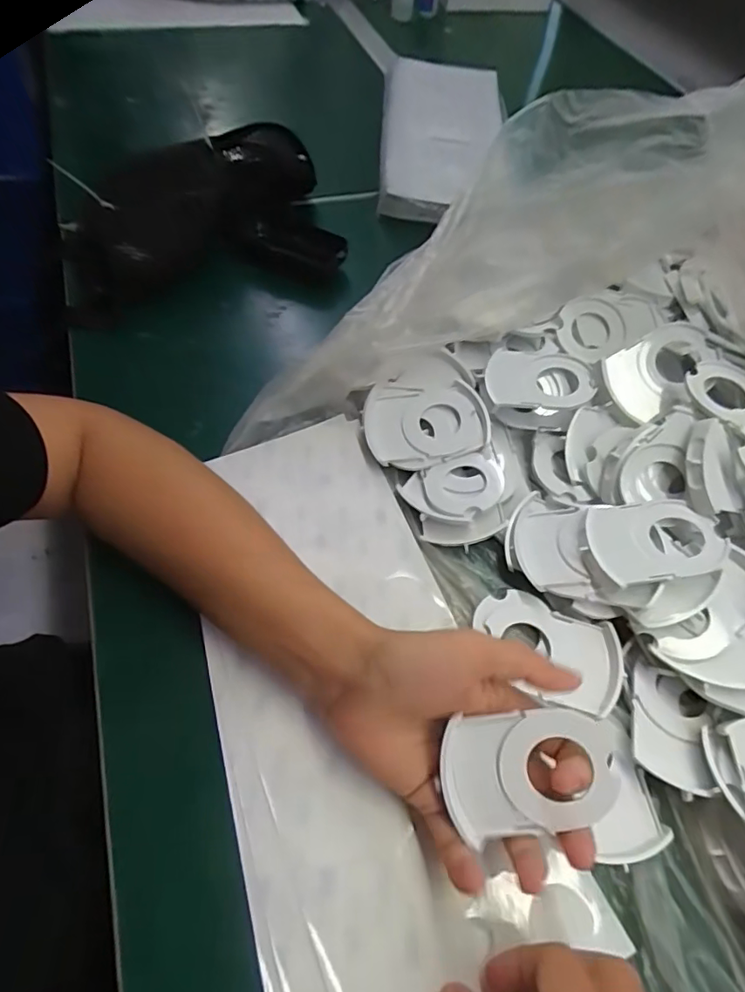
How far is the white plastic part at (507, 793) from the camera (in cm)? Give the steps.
Edge pixels: (438, 780), (619, 780)
Actual span ≈ 8.4 cm
Span in pixels = 619 - 438 = 181 px
Focal length ≈ 540 px
Distance = focal length × actual span / span in pixels = 540 × 8.4 / 181 = 25.1 cm
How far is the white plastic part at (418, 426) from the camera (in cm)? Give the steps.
Edge pixels: (362, 426), (490, 426)
Actual span ≈ 9.3 cm
Span in pixels = 490 - 362 = 128 px
Distance = focal length × actual span / span in pixels = 540 × 9.3 / 128 = 39.2 cm
